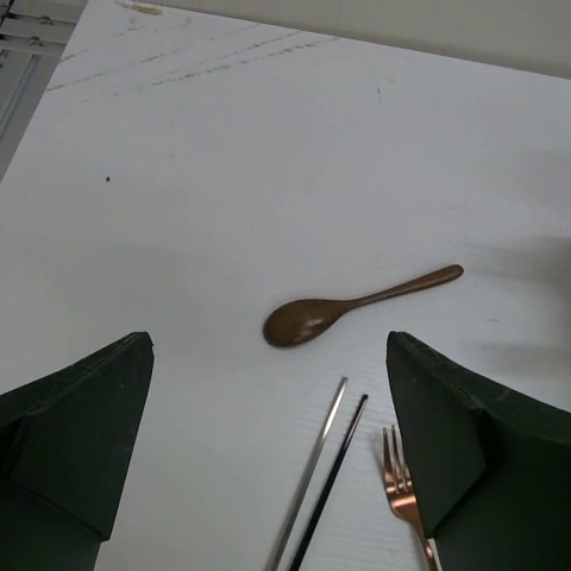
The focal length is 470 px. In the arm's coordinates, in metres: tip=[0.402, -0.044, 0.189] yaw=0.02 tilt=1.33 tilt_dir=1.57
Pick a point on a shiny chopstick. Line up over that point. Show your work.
Shiny chopstick: at (293, 514)
Where the gripper would land: (254, 431)
Gap right in the picture ≈ 0.026 m
Gap up in the picture ≈ -0.051 m
Picture right, in the arm's axes = (cos(yaw), sin(yaw)) = (cos(0.02), sin(0.02)) = (1.000, 0.020)
Picture up, in the arm's axes = (-sin(yaw), cos(yaw)) = (-0.020, 1.000)
Move = gap right × picture right + gap up × picture up = 0.026 × (1.000, 0.020) + (-0.051) × (-0.020, 1.000) = (0.027, -0.050) m
Target = tip + move = (0.402, -0.044) + (0.027, -0.050) = (0.429, -0.094) m
Distance to move = √(0.027² + (-0.050)²) = 0.057 m
Lined up before the move (within 0.02 m)? 0.057 ≥ 0.02, so no
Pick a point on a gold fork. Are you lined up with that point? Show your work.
Gold fork: at (397, 484)
Where the gripper would land: (254, 431)
Gap right in the picture ≈ 0.093 m
Gap up in the picture ≈ -0.033 m
Picture right, in the arm's axes = (cos(yaw), sin(yaw)) = (cos(0.02), sin(0.02)) = (1.000, 0.020)
Picture up, in the arm's axes = (-sin(yaw), cos(yaw)) = (-0.020, 1.000)
Move = gap right × picture right + gap up × picture up = 0.093 × (1.000, 0.020) + (-0.033) × (-0.020, 1.000) = (0.094, -0.031) m
Target = tip + move = (0.402, -0.044) + (0.094, -0.031) = (0.496, -0.075) m
Distance to move = √(0.094² + (-0.031)²) = 0.099 m
Lined up (within 0.02 m)? 0.099 ≥ 0.02, so no
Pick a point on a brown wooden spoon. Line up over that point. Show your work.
Brown wooden spoon: at (297, 321)
Where the gripper would land: (254, 431)
Gap right in the picture ≈ 0.028 m
Gap up in the picture ≈ 0.074 m
Picture right, in the arm's axes = (cos(yaw), sin(yaw)) = (cos(0.02), sin(0.02)) = (1.000, 0.020)
Picture up, in the arm's axes = (-sin(yaw), cos(yaw)) = (-0.020, 1.000)
Move = gap right × picture right + gap up × picture up = 0.028 × (1.000, 0.020) + 0.074 × (-0.020, 1.000) = (0.027, 0.075) m
Target = tip + move = (0.402, -0.044) + (0.027, 0.075) = (0.429, 0.031) m
Distance to move = √(0.027² + 0.075²) = 0.080 m
Lined up before the move (within 0.02 m)? 0.080 ≥ 0.02, so no
